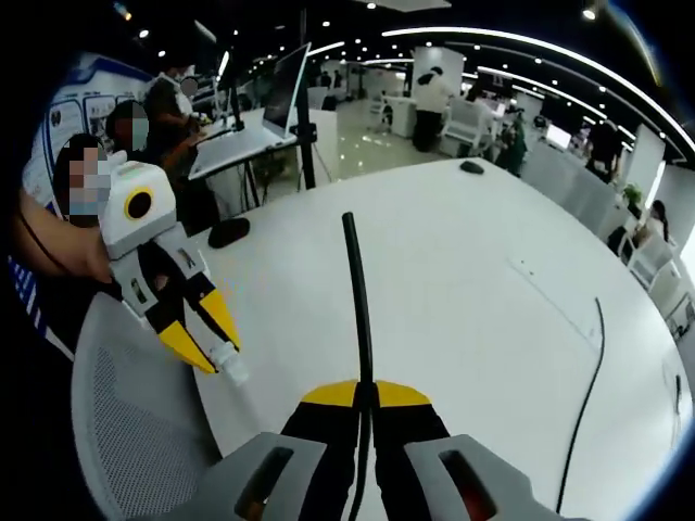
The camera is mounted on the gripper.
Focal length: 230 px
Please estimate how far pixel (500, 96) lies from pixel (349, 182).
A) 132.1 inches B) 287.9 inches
A) 132.1 inches
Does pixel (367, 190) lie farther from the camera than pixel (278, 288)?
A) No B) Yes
B) Yes
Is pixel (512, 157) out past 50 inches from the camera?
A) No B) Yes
B) Yes
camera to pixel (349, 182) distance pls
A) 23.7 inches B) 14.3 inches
A) 23.7 inches
